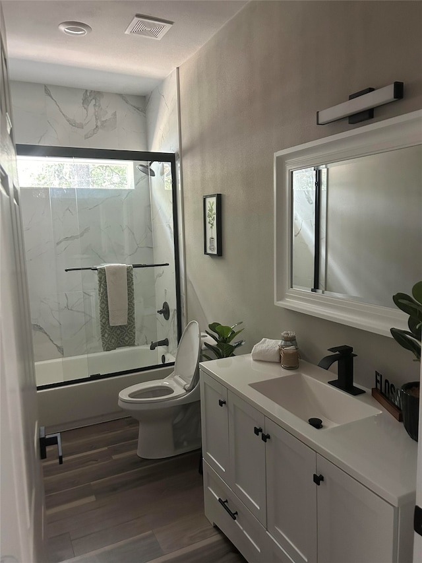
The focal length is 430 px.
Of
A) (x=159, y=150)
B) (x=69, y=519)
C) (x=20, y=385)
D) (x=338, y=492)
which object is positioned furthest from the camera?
(x=159, y=150)

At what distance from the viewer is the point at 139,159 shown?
11.7ft

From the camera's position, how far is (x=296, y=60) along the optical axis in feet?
6.99

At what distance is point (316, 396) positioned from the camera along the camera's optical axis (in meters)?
1.94

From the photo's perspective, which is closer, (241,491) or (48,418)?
(241,491)

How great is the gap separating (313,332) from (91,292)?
196 centimetres

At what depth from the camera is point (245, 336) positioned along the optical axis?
279 cm

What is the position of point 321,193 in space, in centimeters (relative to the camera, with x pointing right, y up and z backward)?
(52, 41, -203)

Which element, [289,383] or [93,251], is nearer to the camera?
[289,383]

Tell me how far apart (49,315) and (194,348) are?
176cm

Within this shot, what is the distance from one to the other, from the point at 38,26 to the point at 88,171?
1.01 m

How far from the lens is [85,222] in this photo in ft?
11.2

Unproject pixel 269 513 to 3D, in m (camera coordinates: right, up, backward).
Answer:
(0.23, -0.92, -1.72)

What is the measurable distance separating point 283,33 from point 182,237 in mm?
1822

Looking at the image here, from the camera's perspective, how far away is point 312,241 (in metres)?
2.10

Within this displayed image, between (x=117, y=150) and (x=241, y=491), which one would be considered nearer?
(x=241, y=491)

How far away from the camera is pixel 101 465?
9.44ft

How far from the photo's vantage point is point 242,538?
196 cm

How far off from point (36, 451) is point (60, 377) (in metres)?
2.66

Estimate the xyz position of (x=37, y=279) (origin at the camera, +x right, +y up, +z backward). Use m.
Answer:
(-1.58, 0.02, -3.96)

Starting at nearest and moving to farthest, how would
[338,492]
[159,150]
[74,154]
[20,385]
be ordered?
[20,385] → [338,492] → [74,154] → [159,150]

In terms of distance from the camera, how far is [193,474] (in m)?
2.75

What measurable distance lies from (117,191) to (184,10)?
1.39m
